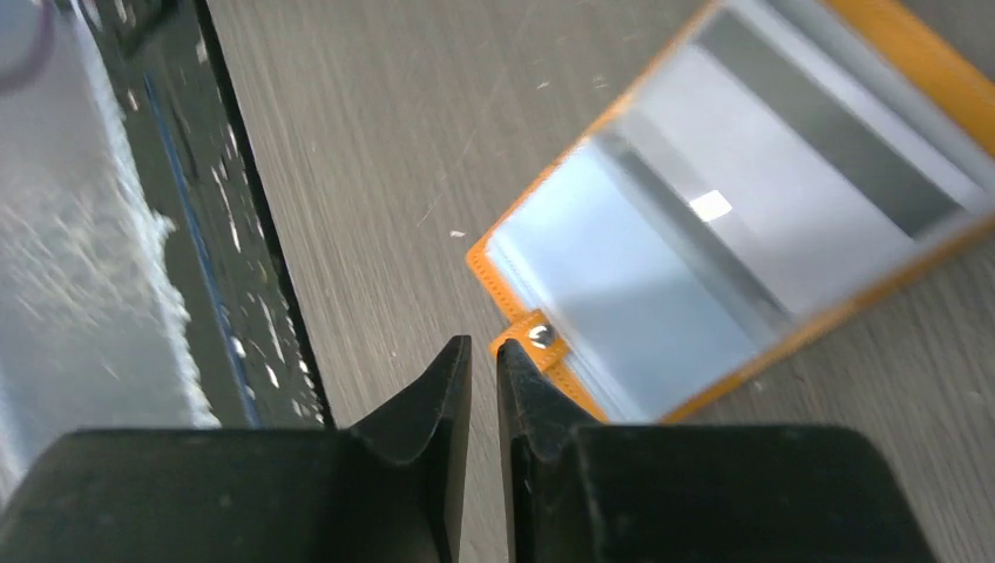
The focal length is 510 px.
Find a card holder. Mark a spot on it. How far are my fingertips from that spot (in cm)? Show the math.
Where the fingertips would meet: pixel (481, 349), depth ~ 14.9 cm
Card holder: pixel (772, 184), depth ~ 15.6 cm
Forward = object depth - fingertip depth = 15.6 - 14.9 = 0.7 cm
Right of the fingertips ~ 9.0 cm
Down from the fingertips ~ -5.0 cm
Distance = sqrt(forward**2 + right**2 + down**2) = sqrt(0.7**2 + 9.0**2 + (-5.0)**2) = 10.3 cm
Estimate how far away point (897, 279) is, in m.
0.15
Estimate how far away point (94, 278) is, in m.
0.40
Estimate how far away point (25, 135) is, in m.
0.43
